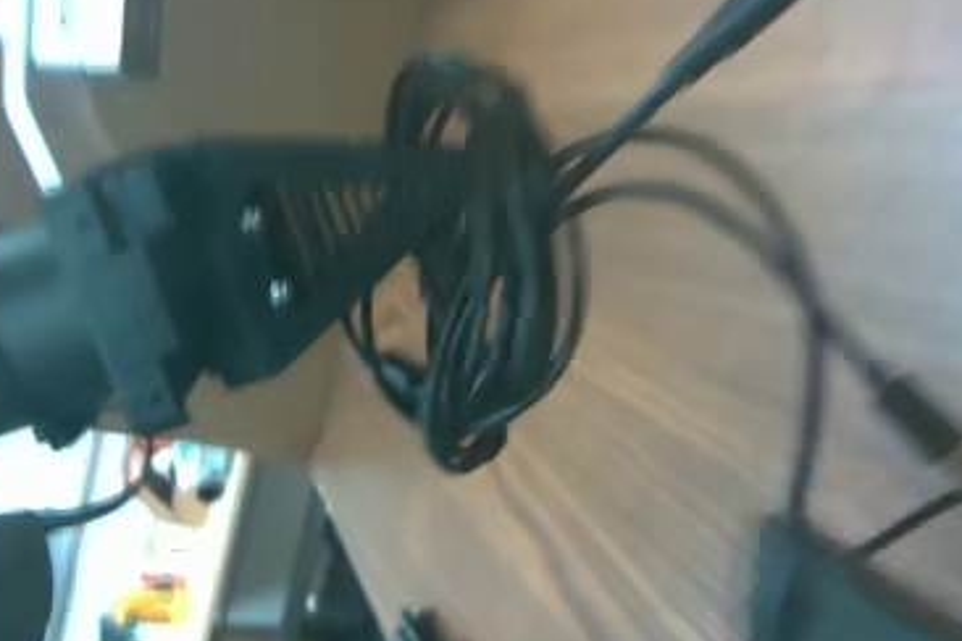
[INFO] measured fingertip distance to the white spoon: Not found.
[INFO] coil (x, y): (x=490, y=298)
